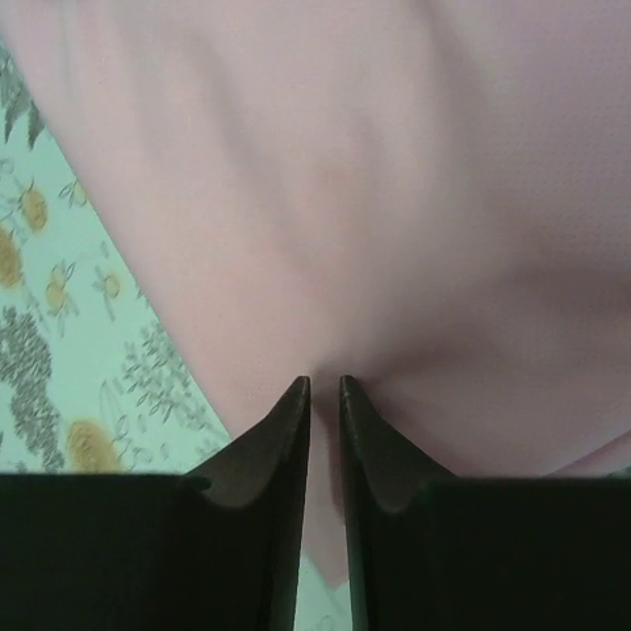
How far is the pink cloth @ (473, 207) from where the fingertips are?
About 65 mm.
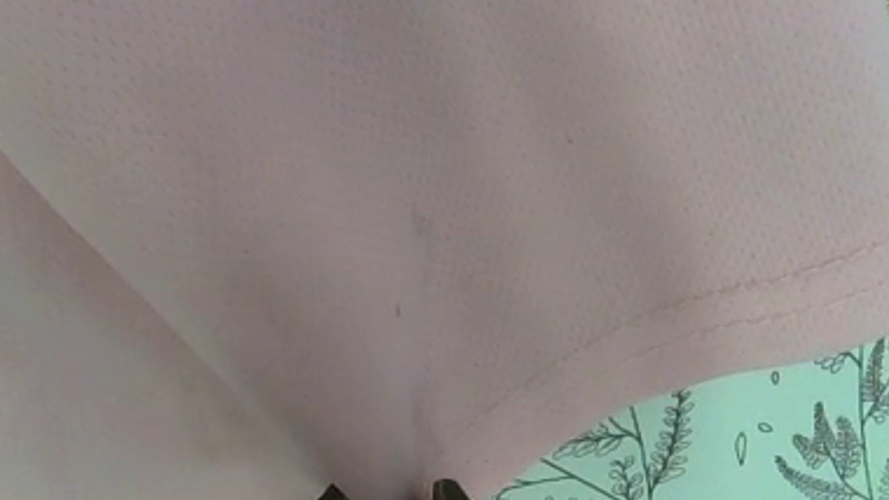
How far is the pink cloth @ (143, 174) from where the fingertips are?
About 63 mm.
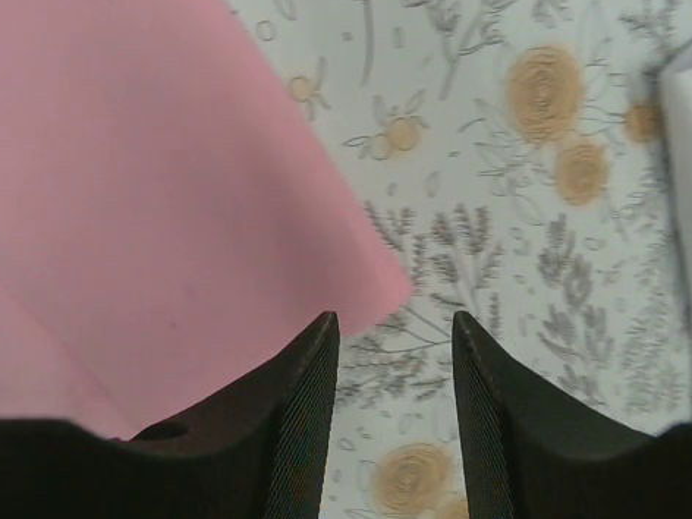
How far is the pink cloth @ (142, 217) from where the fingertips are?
About 104 mm.
